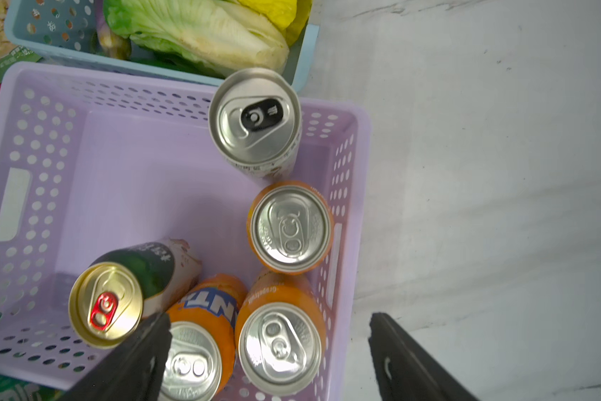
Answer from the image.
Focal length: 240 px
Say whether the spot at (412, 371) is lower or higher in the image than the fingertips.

lower

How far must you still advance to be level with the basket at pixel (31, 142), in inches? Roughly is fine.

7

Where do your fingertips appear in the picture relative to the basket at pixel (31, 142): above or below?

below

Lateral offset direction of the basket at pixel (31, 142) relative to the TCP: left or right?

left

